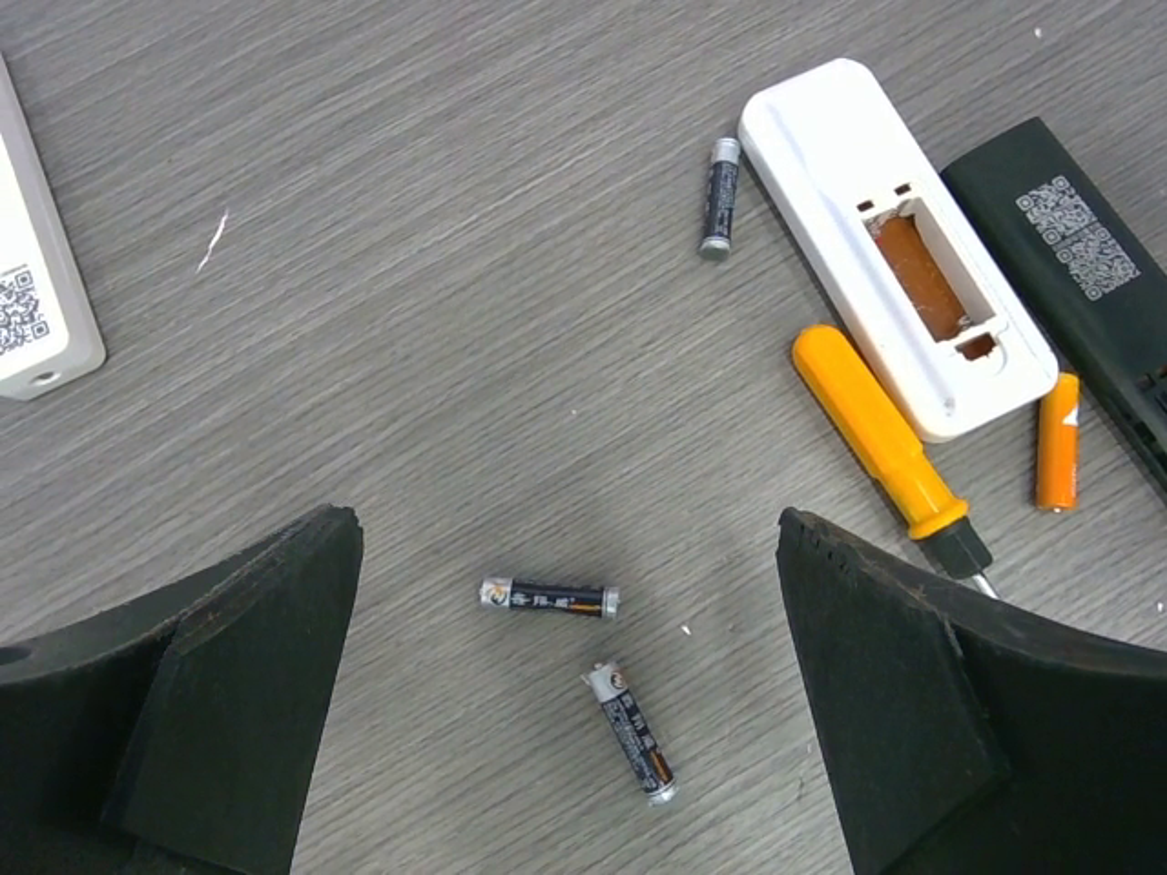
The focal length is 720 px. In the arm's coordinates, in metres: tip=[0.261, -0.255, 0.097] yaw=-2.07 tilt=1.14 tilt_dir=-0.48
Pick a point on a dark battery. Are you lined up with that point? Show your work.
Dark battery: at (513, 593)
Where the gripper would land if it went straight down: (585, 563)
Offset right in the image ≈ -0.022 m
Offset up in the image ≈ -0.010 m
Image right, in the arm's axes = (cos(yaw), sin(yaw)) = (cos(-2.07), sin(-2.07)) = (-0.479, -0.878)
Image up, in the arm's axes = (-sin(yaw), cos(yaw)) = (0.878, -0.479)
Move = offset right × image right + offset up × image up = -0.022 × (-0.479, -0.878) + (-0.010) × (0.878, -0.479) = (0.002, 0.024) m
Target = tip + move = (0.261, -0.255) + (0.002, 0.024) = (0.263, -0.231) m
Distance to move = √(0.002² + 0.024²) = 0.024 m
Lined up (within 0.02 m)? 0.024 ≥ 0.02, so no
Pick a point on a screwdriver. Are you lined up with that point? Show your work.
Screwdriver: at (868, 420)
Where the gripper would land if it went straight down: (585, 563)
Offset right in the image ≈ 0.086 m
Offset up in the image ≈ 0.040 m
Image right, in the arm's axes = (cos(yaw), sin(yaw)) = (cos(-2.07), sin(-2.07)) = (-0.479, -0.878)
Image up, in the arm's axes = (-sin(yaw), cos(yaw)) = (0.878, -0.479)
Move = offset right × image right + offset up × image up = 0.086 × (-0.479, -0.878) + 0.040 × (0.878, -0.479) = (-0.006, -0.095) m
Target = tip + move = (0.261, -0.255) + (-0.006, -0.095) = (0.255, -0.350) m
Distance to move = √((-0.006)² + (-0.095)²) = 0.095 m
Lined up (within 0.02 m)? 0.095 ≥ 0.02, so no
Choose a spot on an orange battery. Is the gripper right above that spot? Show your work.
Orange battery: at (1060, 405)
Where the gripper would land if it went straight down: (585, 563)
Offset right in the image ≈ 0.147 m
Offset up in the image ≈ 0.045 m
Image right, in the arm's axes = (cos(yaw), sin(yaw)) = (cos(-2.07), sin(-2.07)) = (-0.479, -0.878)
Image up, in the arm's axes = (-sin(yaw), cos(yaw)) = (0.878, -0.479)
Move = offset right × image right + offset up × image up = 0.147 × (-0.479, -0.878) + 0.045 × (0.878, -0.479) = (-0.031, -0.151) m
Target = tip + move = (0.261, -0.255) + (-0.031, -0.151) = (0.230, -0.406) m
Distance to move = √((-0.031)² + (-0.151)²) = 0.154 m
Lined up (within 0.02 m)? 0.154 ≥ 0.02, so no
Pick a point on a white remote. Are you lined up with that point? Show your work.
White remote: at (50, 338)
Where the gripper would land if it went straight down: (585, 563)
Offset right in the image ≈ -0.172 m
Offset up in the image ≈ 0.070 m
Image right, in the arm's axes = (cos(yaw), sin(yaw)) = (cos(-2.07), sin(-2.07)) = (-0.479, -0.878)
Image up, in the arm's axes = (-sin(yaw), cos(yaw)) = (0.878, -0.479)
Move = offset right × image right + offset up × image up = -0.172 × (-0.479, -0.878) + 0.070 × (0.878, -0.479) = (0.144, 0.117) m
Target = tip + move = (0.261, -0.255) + (0.144, 0.117) = (0.405, -0.138) m
Distance to move = √(0.144² + 0.117²) = 0.186 m
Lined up (within 0.02 m)? 0.186 ≥ 0.02, so no
